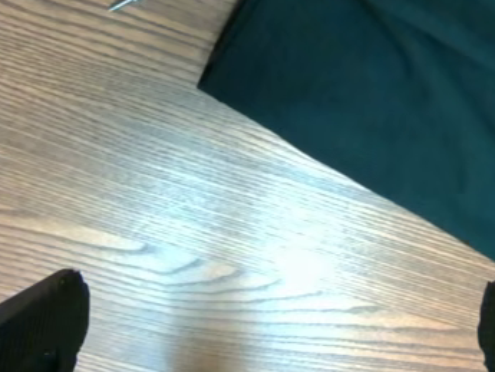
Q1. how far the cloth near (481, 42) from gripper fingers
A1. 23.9 centimetres.

